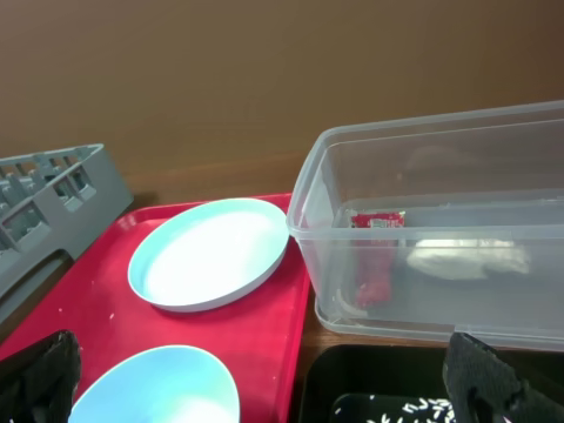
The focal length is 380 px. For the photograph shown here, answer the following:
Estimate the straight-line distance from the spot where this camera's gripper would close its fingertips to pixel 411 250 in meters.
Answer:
0.17

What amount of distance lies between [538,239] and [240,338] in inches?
8.88

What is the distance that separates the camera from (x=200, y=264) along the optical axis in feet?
1.37

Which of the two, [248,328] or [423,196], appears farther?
[423,196]

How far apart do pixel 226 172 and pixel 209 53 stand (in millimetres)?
182

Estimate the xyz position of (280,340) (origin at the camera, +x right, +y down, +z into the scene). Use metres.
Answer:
(-0.002, 0.105, 0.311)

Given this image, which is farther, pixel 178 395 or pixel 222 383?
pixel 178 395

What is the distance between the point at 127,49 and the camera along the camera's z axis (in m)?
0.58

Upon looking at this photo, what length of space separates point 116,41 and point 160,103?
4.40 inches

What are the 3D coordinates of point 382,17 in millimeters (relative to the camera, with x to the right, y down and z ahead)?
(130, -253, 499)

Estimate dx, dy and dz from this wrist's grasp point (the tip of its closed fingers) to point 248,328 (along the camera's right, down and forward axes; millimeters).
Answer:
(-24, 67, 234)

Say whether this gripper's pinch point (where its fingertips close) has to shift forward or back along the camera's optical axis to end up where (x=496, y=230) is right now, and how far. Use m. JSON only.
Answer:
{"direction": "forward", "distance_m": 0.121}

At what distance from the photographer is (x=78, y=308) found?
0.40 metres

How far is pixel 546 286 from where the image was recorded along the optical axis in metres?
0.23

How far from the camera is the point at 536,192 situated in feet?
1.25

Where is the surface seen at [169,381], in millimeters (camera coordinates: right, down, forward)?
(-79, 120, 264)

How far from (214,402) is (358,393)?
0.10 m

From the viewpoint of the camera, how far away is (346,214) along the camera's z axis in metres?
0.42

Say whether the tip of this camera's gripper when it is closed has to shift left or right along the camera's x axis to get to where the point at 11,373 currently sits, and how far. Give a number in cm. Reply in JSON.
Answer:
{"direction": "left", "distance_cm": 4.5}

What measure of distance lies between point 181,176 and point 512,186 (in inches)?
18.90

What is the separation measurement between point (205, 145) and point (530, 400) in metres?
0.63

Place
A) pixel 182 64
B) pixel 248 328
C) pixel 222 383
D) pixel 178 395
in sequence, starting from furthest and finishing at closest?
pixel 182 64 → pixel 248 328 → pixel 178 395 → pixel 222 383

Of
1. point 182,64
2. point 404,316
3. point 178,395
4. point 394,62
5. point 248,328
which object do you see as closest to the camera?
point 178,395

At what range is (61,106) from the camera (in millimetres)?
660

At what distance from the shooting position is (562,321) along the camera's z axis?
0.821 feet

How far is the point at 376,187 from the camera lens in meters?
0.41
